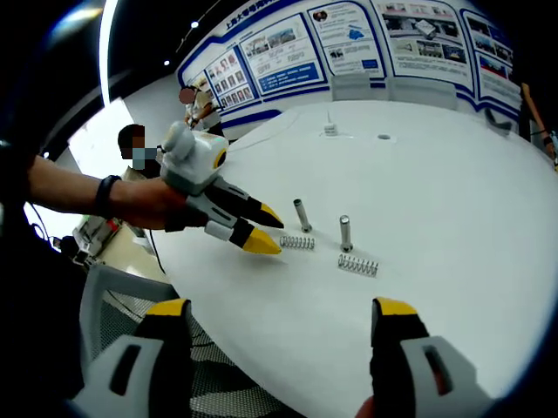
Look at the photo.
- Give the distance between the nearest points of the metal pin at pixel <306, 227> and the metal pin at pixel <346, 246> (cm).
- 6 cm
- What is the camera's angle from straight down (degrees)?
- 53°
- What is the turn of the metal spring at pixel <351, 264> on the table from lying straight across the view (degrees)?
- 30°
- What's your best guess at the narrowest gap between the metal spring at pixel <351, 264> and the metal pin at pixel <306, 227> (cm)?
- 7 cm
